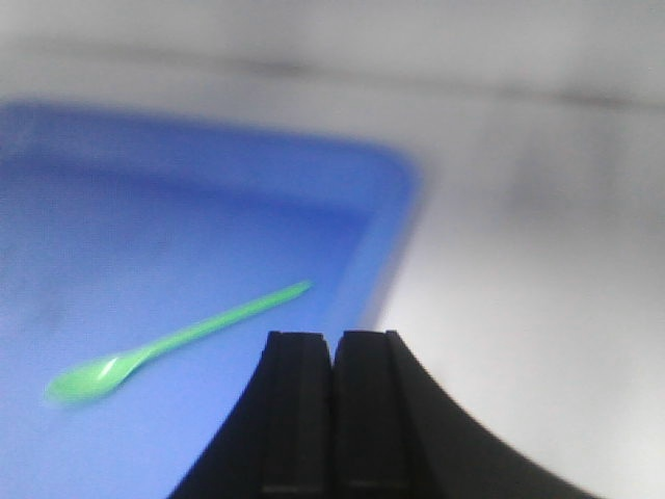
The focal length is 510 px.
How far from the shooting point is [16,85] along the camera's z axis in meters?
0.489

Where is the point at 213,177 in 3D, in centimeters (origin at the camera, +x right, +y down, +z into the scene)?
(-7.6, -3.7, 32.8)

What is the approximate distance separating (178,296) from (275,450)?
0.197 meters

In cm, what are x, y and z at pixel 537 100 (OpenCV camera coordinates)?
(14.9, -9.8, 38.0)

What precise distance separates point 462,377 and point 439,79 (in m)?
0.258

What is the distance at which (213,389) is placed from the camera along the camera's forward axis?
0.219 meters

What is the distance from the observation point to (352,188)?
0.293m

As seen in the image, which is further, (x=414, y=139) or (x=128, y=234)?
(x=414, y=139)

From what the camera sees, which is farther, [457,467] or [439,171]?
[439,171]

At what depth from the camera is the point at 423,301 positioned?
248 mm

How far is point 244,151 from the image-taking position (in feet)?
1.032

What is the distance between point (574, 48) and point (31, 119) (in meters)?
0.376

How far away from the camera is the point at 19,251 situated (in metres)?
0.298

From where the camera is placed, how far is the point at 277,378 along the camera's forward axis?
94 mm

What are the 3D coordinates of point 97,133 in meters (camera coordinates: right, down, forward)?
(-0.161, -0.069, 0.354)

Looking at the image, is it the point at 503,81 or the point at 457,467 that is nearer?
the point at 457,467

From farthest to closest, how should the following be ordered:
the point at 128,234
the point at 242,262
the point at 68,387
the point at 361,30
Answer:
the point at 361,30
the point at 128,234
the point at 242,262
the point at 68,387

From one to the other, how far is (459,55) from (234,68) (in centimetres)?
20.4

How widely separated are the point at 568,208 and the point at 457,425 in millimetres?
245

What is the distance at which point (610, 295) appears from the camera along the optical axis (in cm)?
24.3

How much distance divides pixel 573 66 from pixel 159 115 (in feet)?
1.016

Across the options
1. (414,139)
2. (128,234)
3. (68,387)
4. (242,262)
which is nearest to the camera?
(68,387)

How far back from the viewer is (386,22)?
38.9 cm
